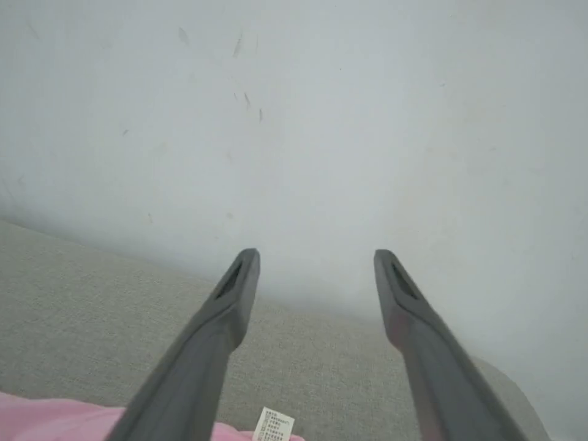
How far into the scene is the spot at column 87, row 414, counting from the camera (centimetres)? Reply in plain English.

22.9 cm, roughly.

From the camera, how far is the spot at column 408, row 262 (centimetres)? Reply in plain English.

It's about 42.6 cm away.

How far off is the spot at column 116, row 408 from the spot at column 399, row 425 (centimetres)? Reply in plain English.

It's about 25.1 cm.

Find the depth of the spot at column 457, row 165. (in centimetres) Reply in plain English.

Looks like 34.6 cm.

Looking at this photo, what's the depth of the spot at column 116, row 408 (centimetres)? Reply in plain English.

Depth: 24.1 cm.

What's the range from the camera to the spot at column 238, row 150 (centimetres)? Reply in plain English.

Roughly 38.9 cm from the viewpoint.

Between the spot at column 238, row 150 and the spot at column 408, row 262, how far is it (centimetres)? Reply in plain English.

28.1 cm

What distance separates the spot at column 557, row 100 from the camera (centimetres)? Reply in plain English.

It's 29.3 cm away.

